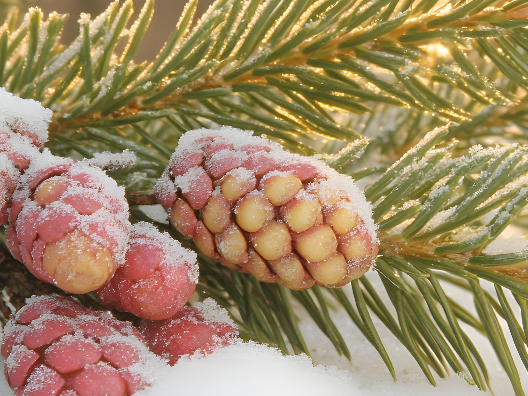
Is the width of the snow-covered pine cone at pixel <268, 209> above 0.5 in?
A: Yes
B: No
A
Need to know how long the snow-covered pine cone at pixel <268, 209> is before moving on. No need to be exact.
2 in
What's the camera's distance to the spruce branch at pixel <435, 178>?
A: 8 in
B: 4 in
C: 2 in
A
